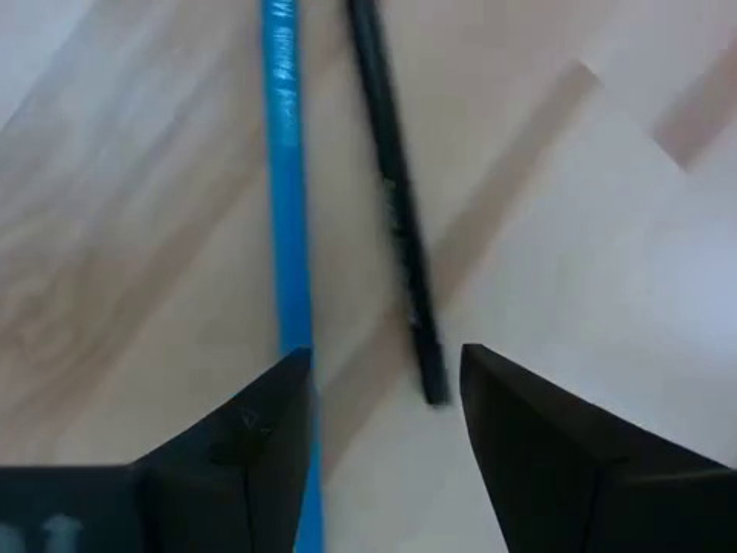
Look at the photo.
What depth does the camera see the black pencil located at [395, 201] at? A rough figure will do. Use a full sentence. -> The camera sees the black pencil located at [395, 201] at a depth of 117 mm.
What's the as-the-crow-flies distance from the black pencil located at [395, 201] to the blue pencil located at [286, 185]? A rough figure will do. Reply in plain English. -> Straight-line distance, the black pencil located at [395, 201] to the blue pencil located at [286, 185]: 26 mm.
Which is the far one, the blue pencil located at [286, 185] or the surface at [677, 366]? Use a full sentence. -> In this photo, of the blue pencil located at [286, 185] and the surface at [677, 366], the more distant one is the surface at [677, 366].
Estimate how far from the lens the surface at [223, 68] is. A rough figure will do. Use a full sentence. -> The surface at [223, 68] is at a depth of 105 mm.
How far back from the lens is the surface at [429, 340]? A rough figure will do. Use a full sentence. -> From the viewpoint of this photo, the surface at [429, 340] is 124 mm away.
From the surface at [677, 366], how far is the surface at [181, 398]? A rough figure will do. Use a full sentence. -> The real-world distance between the surface at [677, 366] and the surface at [181, 398] is approximately 136 mm.
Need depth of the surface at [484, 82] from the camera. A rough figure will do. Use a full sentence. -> The z-distance from the camera to the surface at [484, 82] is 119 mm.
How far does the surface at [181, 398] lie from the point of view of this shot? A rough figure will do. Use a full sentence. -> The depth of the surface at [181, 398] is 114 mm.
